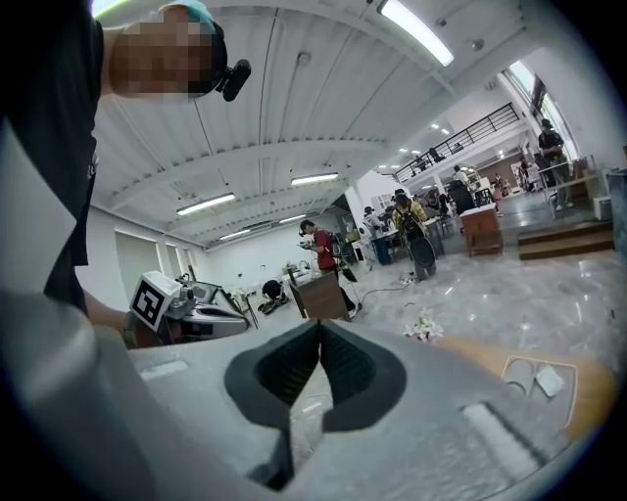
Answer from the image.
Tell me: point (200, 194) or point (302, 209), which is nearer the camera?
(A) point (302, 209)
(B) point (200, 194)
B
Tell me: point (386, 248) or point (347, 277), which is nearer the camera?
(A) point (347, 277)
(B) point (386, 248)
A
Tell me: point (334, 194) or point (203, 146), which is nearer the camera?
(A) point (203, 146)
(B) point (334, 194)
A
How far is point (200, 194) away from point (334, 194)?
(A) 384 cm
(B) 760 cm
A
